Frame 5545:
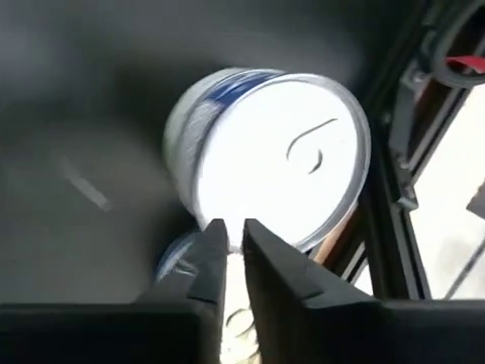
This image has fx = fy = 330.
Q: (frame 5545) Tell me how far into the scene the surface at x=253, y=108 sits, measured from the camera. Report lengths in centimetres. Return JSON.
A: {"value_cm": 13.5}
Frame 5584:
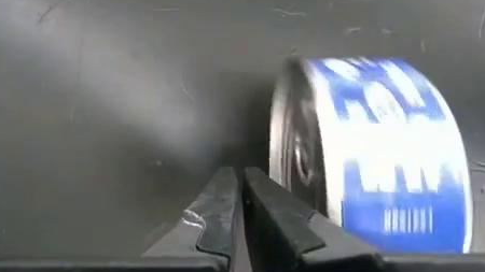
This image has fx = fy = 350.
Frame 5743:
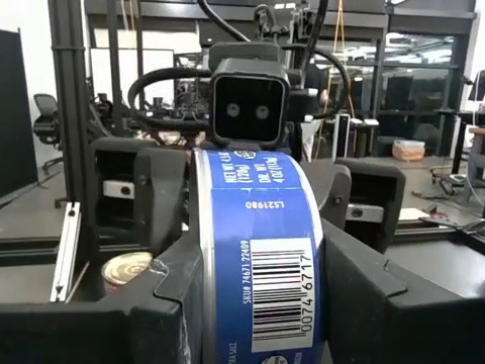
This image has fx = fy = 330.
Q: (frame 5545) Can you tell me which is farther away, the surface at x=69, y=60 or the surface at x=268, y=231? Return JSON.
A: {"value": "surface at x=69, y=60"}
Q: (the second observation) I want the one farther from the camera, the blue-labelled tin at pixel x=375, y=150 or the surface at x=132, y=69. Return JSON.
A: {"value": "surface at x=132, y=69"}
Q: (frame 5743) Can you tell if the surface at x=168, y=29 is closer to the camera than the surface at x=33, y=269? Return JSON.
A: {"value": false}
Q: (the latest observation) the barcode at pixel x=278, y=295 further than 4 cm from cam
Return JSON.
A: {"value": true}
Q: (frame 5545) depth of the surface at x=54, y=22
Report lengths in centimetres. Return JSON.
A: {"value_cm": 14.4}
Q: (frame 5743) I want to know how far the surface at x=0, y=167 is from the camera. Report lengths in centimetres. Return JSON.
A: {"value_cm": 335.3}
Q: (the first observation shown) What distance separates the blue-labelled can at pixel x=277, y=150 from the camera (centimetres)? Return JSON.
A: {"value_cm": 14.7}
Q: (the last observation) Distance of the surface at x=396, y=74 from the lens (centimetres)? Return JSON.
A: {"value_cm": 466.0}
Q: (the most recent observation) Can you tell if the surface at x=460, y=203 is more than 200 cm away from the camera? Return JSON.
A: {"value": true}
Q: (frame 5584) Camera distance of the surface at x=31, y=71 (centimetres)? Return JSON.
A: {"value_cm": 16.2}
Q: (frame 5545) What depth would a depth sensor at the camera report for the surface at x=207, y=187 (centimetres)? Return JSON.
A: {"value_cm": 13.8}
